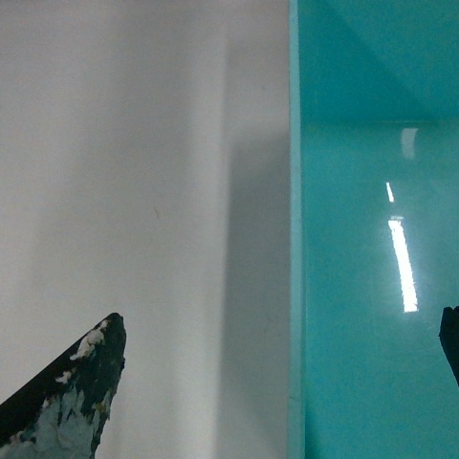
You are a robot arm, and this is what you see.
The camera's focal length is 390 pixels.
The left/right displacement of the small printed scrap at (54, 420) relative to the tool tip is 45 mm left.
